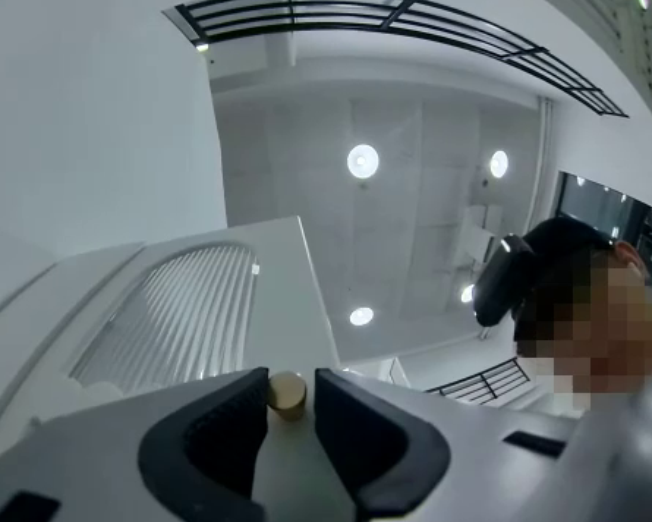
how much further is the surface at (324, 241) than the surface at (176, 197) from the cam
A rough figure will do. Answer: Approximately 4.1 m.
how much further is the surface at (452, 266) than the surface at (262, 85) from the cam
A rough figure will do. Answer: Approximately 3.3 m.
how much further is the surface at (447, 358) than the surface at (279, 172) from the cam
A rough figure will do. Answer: Approximately 1.4 m.
